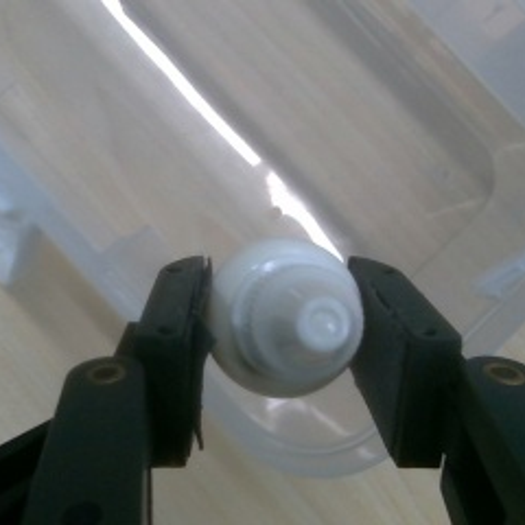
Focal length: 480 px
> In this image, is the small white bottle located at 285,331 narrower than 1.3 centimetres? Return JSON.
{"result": false}
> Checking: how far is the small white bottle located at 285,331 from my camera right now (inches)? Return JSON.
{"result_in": 3.1}
